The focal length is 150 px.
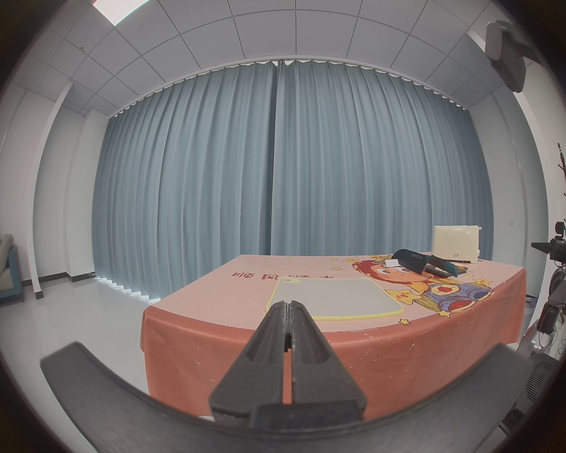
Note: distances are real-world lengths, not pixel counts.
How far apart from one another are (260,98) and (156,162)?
130.5cm

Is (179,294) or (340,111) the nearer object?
(179,294)

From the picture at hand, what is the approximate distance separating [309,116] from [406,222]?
53.05 inches

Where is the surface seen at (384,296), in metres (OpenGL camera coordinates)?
(0.220, -0.152, -0.278)

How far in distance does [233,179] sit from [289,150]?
55.0 cm

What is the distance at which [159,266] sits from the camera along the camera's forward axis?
131.8 cm

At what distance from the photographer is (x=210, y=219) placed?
1.325 m

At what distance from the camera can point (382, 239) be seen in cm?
121.5

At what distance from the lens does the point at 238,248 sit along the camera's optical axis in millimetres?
1250

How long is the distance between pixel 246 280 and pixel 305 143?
1252mm

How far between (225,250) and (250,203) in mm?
460

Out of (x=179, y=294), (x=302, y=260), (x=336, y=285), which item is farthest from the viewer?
(x=302, y=260)

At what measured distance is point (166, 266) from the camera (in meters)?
1.317

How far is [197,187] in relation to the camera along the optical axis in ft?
4.298

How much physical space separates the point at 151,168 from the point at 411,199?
2719 millimetres

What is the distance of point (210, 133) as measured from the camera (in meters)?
1.284

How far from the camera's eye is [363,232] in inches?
47.70

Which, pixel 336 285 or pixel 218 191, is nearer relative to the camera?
pixel 336 285

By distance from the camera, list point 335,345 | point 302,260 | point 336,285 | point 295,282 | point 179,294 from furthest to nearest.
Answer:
point 302,260
point 295,282
point 336,285
point 179,294
point 335,345

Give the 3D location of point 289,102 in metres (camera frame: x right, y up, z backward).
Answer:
(0.071, 1.200, -1.258)

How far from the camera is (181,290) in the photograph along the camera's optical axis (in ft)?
0.992

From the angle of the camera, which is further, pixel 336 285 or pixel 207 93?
pixel 207 93

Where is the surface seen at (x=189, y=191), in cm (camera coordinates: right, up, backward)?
(-88.0, 32.4, -131.7)
